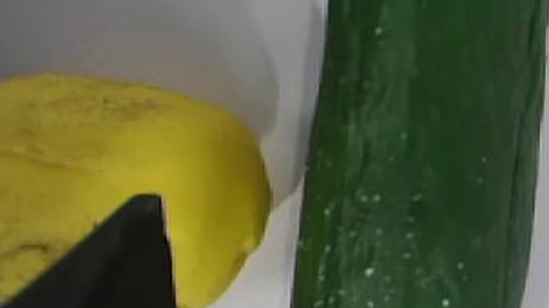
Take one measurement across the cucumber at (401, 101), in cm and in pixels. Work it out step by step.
Physical size: about 4.1 cm
Edge pixels: (319, 92), (542, 119)
Size in pixels = sqrt((542 - 319)^2 + (119 - 92)^2) = 225 px
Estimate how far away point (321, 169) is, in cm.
15.4
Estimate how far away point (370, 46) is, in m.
0.147
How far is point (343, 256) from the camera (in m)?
0.153
